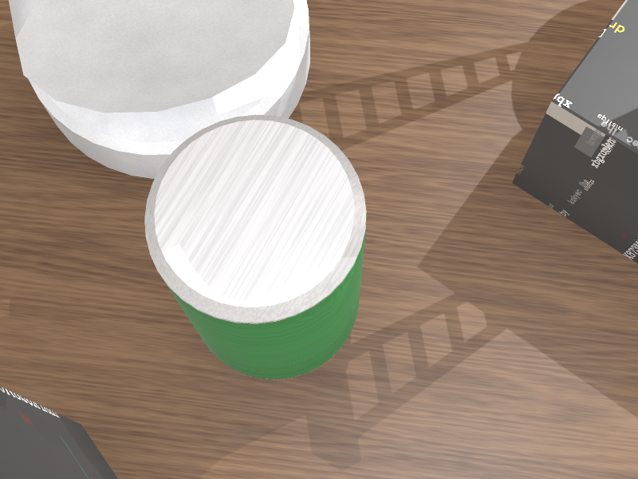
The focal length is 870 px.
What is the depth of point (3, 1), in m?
0.446
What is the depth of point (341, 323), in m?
0.338
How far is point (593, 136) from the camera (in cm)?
33.3
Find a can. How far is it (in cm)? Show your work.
Location: (261, 242)
Edges: (177, 302), (360, 182)
Size in pixels = sqrt((360 - 177)**2 + (302 - 182)**2) = 219 px
Actual size ~ 7.2 cm
Distance from the camera = focal length * actual size / size in pixels = 870 * 7.2 / 219 = 28.6 cm
